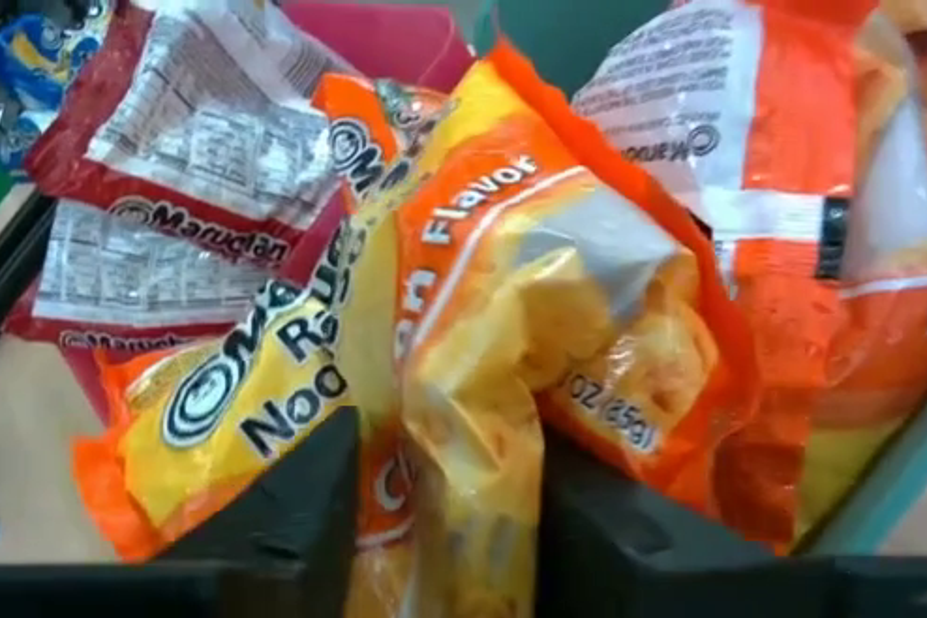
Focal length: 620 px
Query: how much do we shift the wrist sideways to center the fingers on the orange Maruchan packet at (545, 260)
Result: Right: 0.010 m.
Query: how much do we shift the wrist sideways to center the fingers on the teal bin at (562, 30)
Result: Right: 0.042 m.
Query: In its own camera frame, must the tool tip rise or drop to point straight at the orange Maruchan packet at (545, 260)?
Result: Up.
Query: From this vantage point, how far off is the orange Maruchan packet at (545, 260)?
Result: 0.079 m.
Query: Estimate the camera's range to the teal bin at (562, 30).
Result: 0.178 m.
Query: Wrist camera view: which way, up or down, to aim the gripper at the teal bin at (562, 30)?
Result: Up.
